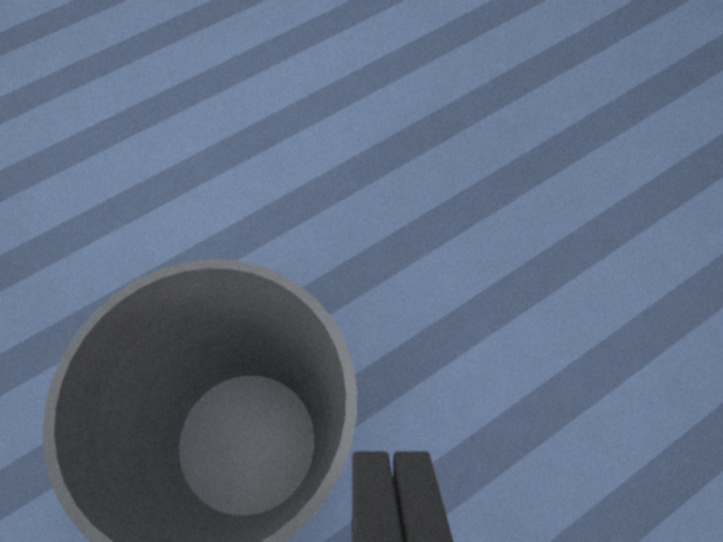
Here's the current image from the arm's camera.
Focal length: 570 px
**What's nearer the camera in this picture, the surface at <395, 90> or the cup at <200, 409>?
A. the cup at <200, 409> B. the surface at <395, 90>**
A.

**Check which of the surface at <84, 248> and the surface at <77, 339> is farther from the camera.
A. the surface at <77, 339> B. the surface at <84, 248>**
B.

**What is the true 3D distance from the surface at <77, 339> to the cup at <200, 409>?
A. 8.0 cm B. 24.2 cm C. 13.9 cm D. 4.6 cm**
A.

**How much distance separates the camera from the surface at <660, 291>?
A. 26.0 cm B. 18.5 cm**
A.

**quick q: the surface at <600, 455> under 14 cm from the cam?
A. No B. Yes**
A.

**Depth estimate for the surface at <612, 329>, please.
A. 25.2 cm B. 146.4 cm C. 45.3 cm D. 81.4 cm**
A.

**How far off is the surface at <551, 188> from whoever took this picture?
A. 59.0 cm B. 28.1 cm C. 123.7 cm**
B.

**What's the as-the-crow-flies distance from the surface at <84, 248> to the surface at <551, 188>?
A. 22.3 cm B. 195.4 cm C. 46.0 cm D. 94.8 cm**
A.

